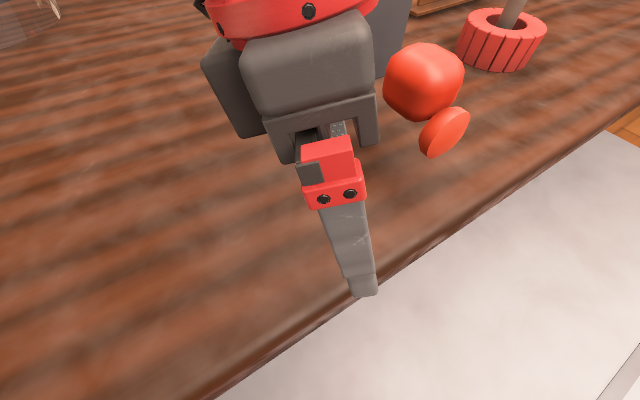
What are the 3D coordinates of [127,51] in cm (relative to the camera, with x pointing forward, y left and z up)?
(43.9, 32.4, 25.0)

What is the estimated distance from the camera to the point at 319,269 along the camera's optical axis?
0.218 meters

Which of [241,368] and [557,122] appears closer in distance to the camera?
[241,368]

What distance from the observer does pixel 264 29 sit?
0.076m

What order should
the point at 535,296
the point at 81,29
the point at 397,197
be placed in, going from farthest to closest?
the point at 535,296, the point at 81,29, the point at 397,197

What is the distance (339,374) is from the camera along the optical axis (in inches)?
31.74

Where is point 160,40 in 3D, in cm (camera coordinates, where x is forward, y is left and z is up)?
(46.3, 28.3, 28.3)

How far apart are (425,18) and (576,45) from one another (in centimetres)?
26.2

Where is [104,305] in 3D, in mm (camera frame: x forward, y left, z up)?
(201, 166, -81)

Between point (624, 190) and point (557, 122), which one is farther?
point (624, 190)

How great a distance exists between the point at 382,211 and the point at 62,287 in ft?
0.908

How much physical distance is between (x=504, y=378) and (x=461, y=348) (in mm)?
134

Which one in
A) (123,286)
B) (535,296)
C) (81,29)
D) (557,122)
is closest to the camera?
(123,286)

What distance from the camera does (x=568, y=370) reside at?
81.3cm

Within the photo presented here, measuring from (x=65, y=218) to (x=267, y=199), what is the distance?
19.0 centimetres

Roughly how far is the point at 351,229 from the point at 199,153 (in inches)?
9.86

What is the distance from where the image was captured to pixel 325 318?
0.222m

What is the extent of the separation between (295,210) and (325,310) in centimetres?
9.5

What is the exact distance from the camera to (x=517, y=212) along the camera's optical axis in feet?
3.791

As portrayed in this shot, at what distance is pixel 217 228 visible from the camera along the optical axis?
0.241 metres

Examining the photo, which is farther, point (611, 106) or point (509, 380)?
point (509, 380)

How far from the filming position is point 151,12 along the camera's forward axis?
0.536 metres

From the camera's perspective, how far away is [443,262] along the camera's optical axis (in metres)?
1.019
